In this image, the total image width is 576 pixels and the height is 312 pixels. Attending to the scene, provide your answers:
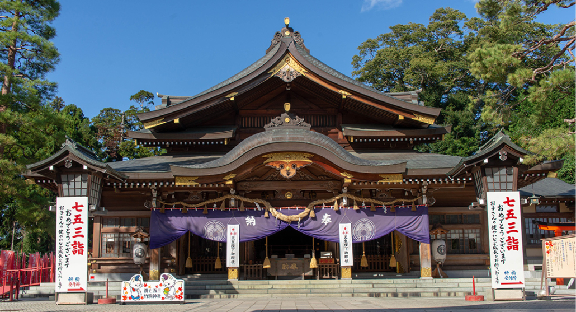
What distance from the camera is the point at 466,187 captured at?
48.6 feet

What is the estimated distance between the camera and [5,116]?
14430mm

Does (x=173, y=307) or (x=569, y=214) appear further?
(x=569, y=214)

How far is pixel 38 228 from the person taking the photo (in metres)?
18.0

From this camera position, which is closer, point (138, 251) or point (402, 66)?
point (138, 251)

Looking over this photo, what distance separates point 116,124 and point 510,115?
34.5m

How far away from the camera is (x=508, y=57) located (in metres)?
13.5

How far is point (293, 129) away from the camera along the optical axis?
13.5 m

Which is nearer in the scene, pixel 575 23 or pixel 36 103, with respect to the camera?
pixel 575 23

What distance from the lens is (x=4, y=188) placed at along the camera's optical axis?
14734 millimetres

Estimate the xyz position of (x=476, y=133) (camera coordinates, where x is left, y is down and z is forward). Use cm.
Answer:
(-1347, -164, 3080)

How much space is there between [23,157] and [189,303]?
1062cm

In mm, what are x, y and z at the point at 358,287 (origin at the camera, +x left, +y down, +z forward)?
(-2072, 3849, 12602)

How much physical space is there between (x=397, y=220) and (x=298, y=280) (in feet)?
12.3

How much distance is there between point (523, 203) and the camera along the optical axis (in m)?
11.2

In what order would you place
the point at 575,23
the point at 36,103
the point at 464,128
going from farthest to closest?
the point at 464,128 → the point at 36,103 → the point at 575,23

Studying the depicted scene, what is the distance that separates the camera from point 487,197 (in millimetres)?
11094

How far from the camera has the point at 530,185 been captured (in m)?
16.6

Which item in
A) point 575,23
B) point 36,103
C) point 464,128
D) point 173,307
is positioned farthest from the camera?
point 464,128

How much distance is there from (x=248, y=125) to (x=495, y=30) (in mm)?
24744

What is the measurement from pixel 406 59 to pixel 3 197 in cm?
3019

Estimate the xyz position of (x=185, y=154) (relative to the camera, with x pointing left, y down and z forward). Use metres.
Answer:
(3.88, -0.04, 16.38)

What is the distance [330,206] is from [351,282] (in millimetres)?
2469
